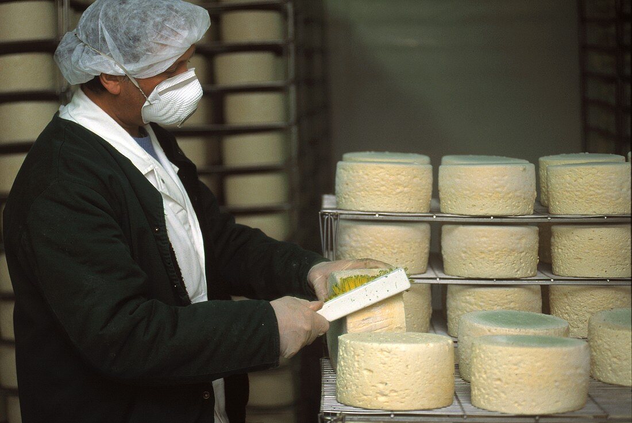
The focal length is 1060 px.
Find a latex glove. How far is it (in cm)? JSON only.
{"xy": [336, 266], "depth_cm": 220.7}
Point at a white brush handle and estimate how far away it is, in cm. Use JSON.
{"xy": [366, 295], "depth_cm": 192.9}
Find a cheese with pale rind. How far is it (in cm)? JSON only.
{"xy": [395, 371], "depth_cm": 181.1}
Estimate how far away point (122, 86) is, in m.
2.112
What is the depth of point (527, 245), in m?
2.262
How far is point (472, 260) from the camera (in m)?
2.273
